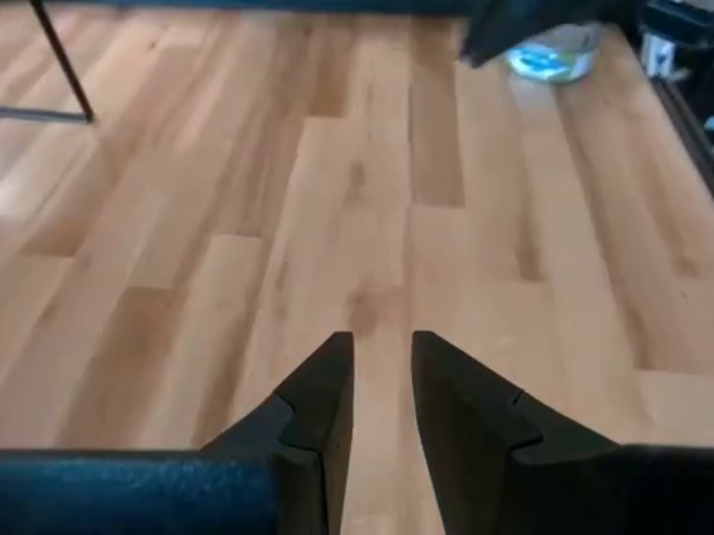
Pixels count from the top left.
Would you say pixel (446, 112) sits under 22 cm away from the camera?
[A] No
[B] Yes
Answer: [A]
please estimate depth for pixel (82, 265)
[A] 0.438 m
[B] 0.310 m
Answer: [B]
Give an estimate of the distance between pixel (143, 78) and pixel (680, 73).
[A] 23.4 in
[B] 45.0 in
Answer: [A]
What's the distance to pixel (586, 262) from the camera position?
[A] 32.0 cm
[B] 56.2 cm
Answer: [A]
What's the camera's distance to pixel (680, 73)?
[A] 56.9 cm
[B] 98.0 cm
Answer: [A]
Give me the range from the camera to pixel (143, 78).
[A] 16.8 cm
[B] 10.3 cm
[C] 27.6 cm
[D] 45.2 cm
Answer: [D]
